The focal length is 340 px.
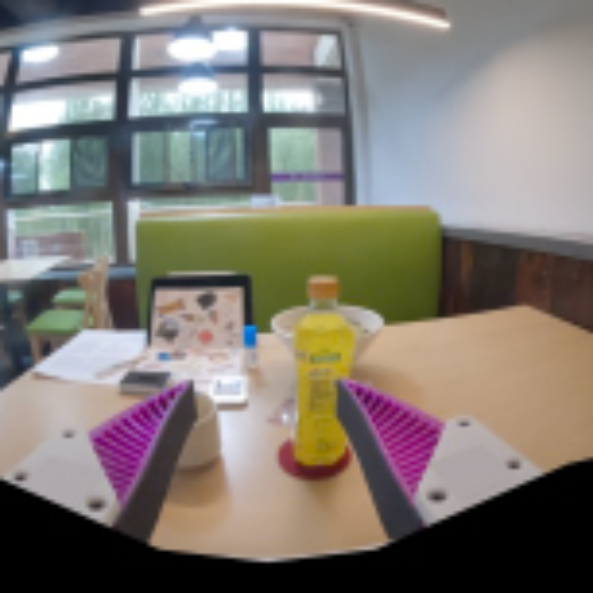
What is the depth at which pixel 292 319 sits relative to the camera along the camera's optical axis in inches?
25.34

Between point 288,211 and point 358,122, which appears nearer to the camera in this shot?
point 288,211

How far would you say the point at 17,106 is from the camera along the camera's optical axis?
2.09 metres

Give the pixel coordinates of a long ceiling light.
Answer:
(300,5)

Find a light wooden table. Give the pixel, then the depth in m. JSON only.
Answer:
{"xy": [513, 385], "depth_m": 0.496}

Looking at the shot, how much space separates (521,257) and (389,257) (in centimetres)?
58.3

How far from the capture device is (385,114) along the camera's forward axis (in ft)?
7.58

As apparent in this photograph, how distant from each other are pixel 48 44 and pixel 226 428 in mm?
3932

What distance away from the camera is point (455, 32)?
1.20 meters

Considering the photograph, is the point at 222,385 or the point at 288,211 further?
the point at 288,211

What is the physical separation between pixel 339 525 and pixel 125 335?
70.2 cm

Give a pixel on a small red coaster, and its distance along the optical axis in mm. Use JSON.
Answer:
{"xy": [315, 470], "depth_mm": 354}

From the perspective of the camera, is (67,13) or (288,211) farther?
(67,13)

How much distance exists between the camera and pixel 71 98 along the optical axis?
7.608 feet

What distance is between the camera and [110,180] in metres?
2.68

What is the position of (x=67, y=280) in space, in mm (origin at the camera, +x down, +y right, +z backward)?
(-81, -2046, -2548)

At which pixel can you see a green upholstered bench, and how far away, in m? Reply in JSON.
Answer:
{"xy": [300, 253], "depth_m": 1.337}

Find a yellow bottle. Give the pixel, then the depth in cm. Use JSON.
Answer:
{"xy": [319, 389], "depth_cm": 32.8}

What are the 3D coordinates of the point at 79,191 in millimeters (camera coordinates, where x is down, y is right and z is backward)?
(-940, -2048, -2611)

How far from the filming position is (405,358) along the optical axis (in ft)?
2.20

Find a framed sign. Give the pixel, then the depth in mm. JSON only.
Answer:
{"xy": [199, 315], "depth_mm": 751}

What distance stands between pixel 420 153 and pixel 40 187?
332.4 centimetres

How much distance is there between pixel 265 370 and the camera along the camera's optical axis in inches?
25.12
